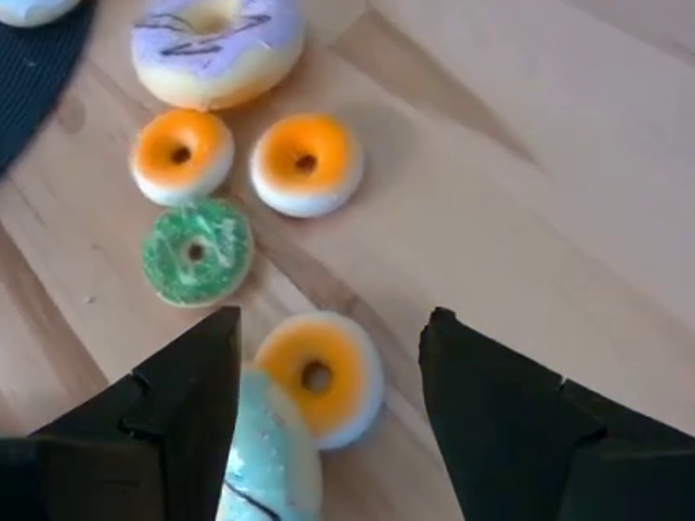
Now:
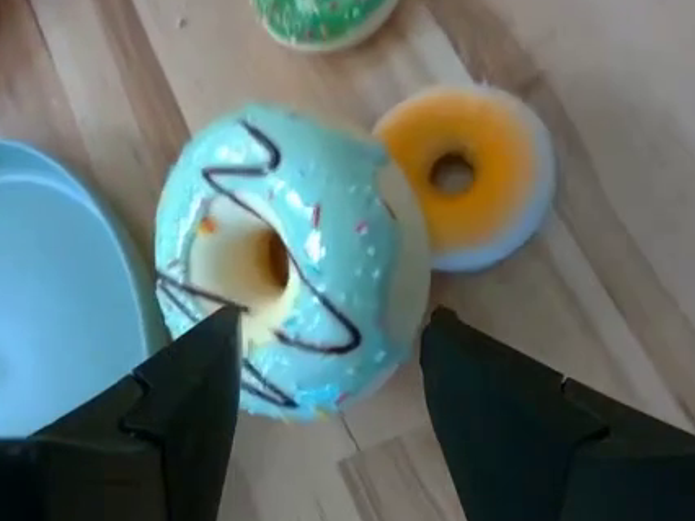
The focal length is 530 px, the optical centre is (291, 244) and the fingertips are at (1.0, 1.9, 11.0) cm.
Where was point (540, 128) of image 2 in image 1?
[364, 333]
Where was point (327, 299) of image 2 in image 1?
[250, 497]
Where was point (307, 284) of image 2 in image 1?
[234, 490]
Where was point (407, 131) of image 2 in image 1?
[278, 354]
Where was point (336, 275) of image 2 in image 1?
[254, 476]
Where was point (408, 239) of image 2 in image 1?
[296, 434]
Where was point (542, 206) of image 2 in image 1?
[381, 385]
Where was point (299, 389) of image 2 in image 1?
out of view
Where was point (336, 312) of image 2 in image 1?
[259, 504]
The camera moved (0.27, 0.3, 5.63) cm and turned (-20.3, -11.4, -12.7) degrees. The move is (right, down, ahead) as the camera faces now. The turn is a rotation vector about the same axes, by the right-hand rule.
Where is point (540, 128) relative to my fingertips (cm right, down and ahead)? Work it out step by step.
Match in image 1: (364, 333)
Lens distortion: small
With the camera's turn undone = (364, 333) rotated by (20.3, 11.4, 12.7) degrees = (475, 171)
Shift in x = 475 − 540 = -65 px
Pixels from centre = 475 − 291 = 184 px
Depth = (focal length × move right − pixels from centre × move ahead) ÷ shift = (530 × 0.27 − 184 × 5.63) ÷ (-65) = (143.1 − 1035.92) ÷ (-65) = -892.82 ÷ (-65) = 13.7 cm
Right of the camera = (x − centre x) × depth ÷ focal length = (540 − 291) × 13.7 ÷ 530 = 6.4 cm
Down from the camera = (y − centre y) × depth ÷ focal length = (128 − 244) × 13.7 ÷ 530 = -3.0 cm
Offset = (right, down, depth) − fingertips = (6.4, -3.0, 13.7) − (1.0, 1.9, 11.0) = (5.4, -4.9, 2.7) cm
Between the fingers? no
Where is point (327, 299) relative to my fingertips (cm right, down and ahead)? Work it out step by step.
Match in image 1: (250, 497)
Lens distortion: small, but the point shifts too little to triangulate reliably
Depth by eye ≈ 11.1 cm
Right of the camera = (x − centre x) × depth ÷ focal length = (327 − 291) × 11.1 ÷ 530 = 0.8 cm
Down from the camera = (y − centre y) × depth ÷ focal length = (299 − 244) × 11.1 ÷ 530 = 1.2 cm
Offset = (right, down, depth) − fingertips = (0.8, 1.2, 11.1) − (1.0, 1.9, 11.0) = (-0.2, -0.7, 0.1) cm
Between the fingers? yes
